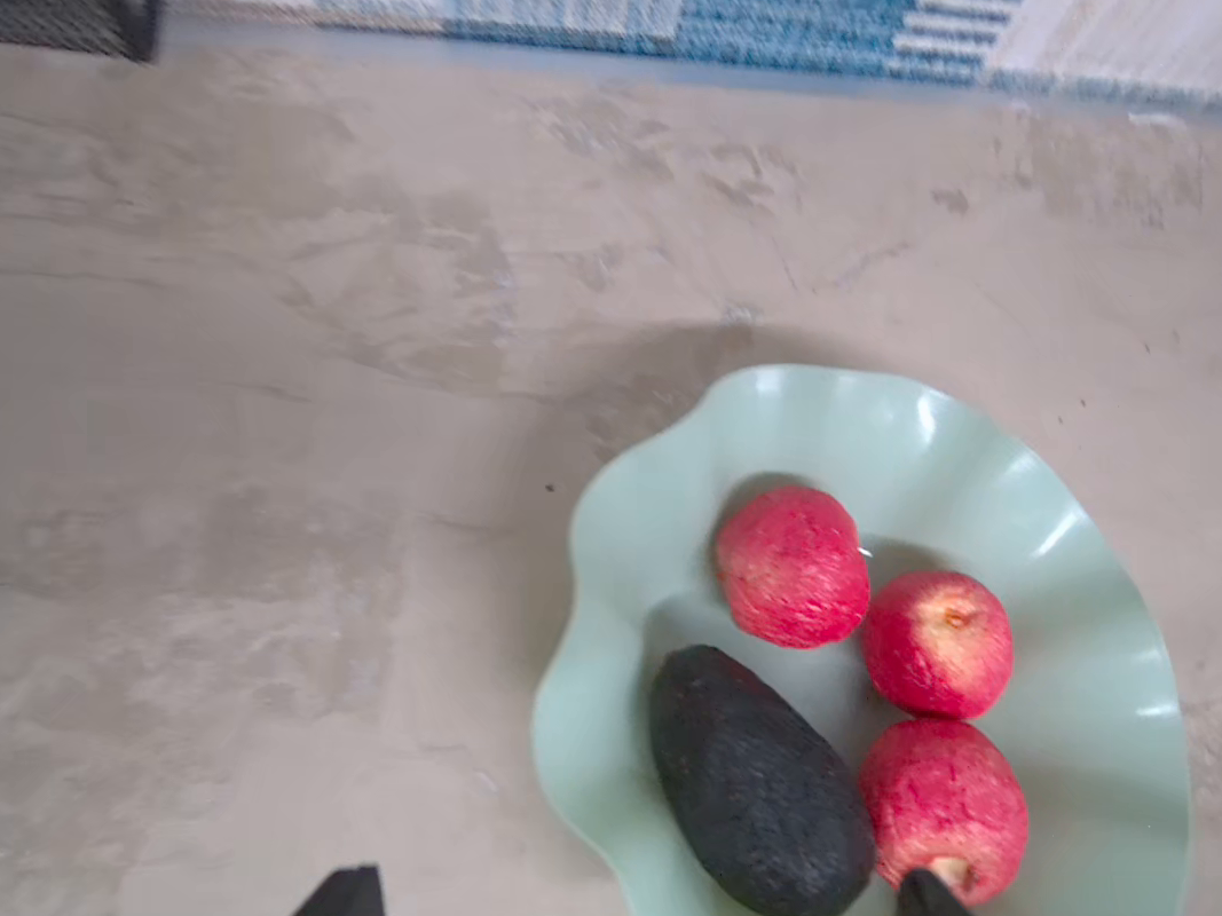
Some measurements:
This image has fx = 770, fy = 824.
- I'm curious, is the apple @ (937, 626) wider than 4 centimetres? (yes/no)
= yes
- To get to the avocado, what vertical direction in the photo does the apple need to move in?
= down
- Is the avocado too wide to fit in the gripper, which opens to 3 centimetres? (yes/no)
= yes
